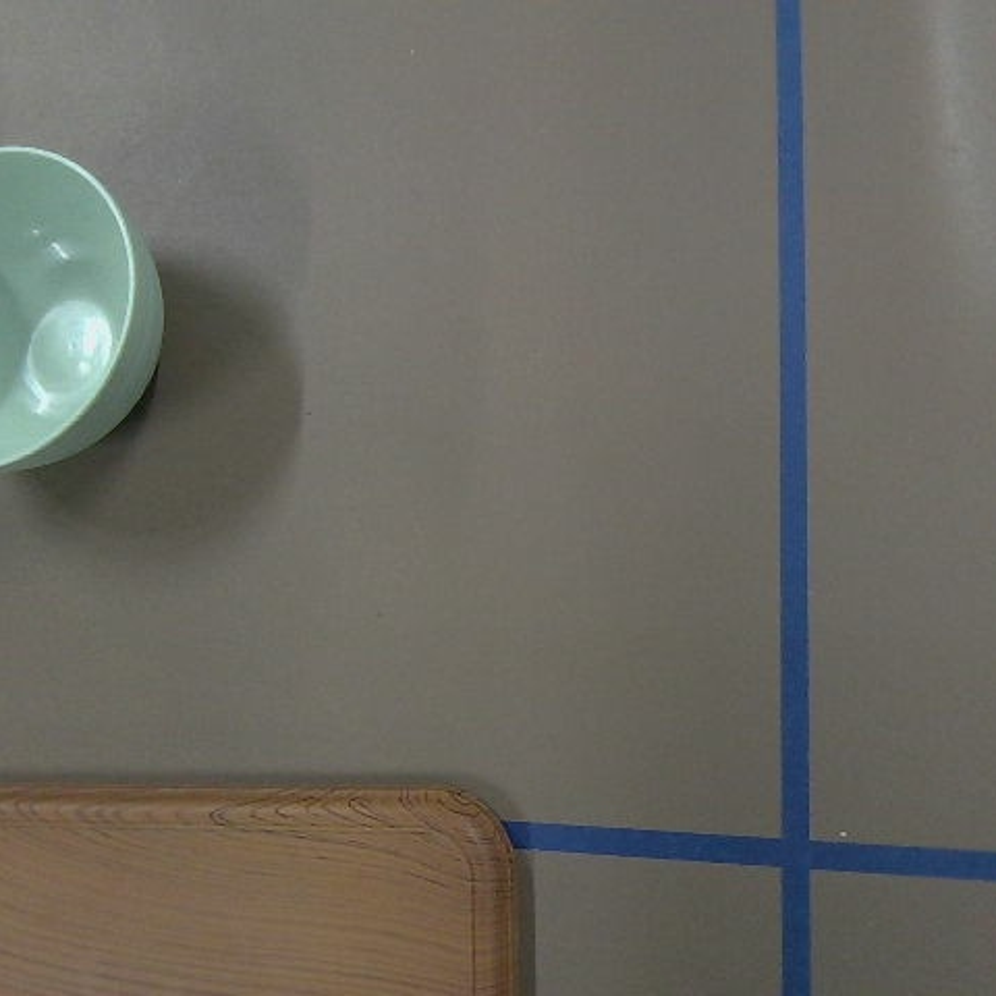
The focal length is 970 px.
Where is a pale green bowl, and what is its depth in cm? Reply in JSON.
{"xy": [13, 310], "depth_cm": 43.5}
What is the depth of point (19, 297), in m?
0.43
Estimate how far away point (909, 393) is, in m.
0.36
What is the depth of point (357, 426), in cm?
40.4
